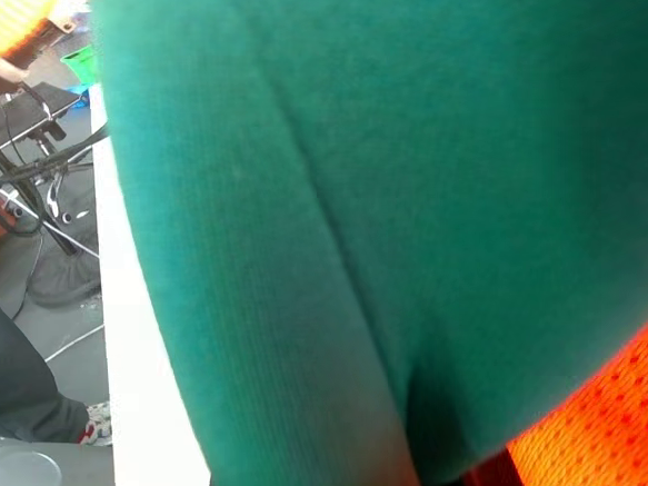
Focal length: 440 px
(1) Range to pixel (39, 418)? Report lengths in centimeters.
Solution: approximately 84 cm
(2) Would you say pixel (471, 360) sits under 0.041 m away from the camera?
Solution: no
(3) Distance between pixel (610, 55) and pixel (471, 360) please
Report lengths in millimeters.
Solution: approximately 47 mm
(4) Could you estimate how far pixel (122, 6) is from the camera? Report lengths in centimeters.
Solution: approximately 6 cm
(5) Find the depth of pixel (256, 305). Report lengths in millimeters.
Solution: approximately 55 mm
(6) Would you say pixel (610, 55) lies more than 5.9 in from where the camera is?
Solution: no
